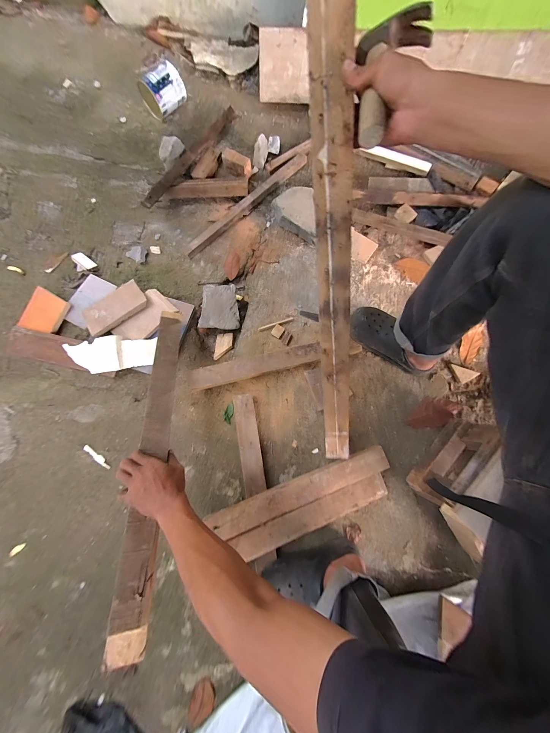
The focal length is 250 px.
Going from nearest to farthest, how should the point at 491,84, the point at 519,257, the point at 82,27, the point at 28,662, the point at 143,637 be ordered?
the point at 491,84 → the point at 519,257 → the point at 143,637 → the point at 28,662 → the point at 82,27

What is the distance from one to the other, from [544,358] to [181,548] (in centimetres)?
54.9

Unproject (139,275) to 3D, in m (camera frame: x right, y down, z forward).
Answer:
(-0.456, -0.305, 0.843)

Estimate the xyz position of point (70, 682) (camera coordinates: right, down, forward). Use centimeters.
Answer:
(-51.4, 79.3, 63.0)

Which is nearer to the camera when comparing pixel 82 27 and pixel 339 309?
pixel 339 309

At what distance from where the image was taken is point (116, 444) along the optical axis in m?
0.74

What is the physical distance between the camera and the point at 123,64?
3.287ft

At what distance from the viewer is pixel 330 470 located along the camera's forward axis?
664mm

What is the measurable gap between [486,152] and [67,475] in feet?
3.56

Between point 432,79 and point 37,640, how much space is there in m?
1.34

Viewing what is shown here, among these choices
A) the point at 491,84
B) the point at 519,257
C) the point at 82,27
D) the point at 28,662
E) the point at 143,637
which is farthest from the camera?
the point at 82,27

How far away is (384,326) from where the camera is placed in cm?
70.4

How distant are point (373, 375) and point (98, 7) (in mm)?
1826

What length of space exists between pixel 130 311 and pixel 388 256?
0.85 meters

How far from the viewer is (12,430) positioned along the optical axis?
0.76 m

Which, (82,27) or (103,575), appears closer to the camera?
(103,575)

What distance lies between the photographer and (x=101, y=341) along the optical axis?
2.422ft

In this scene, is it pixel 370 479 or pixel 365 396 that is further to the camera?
pixel 365 396

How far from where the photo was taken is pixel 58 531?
0.69 metres

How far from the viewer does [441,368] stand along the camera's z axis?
2.587ft

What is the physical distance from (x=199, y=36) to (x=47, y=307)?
4.157 ft

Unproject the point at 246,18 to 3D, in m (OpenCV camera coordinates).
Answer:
(-0.110, -1.338, 0.967)

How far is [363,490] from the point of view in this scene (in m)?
0.66
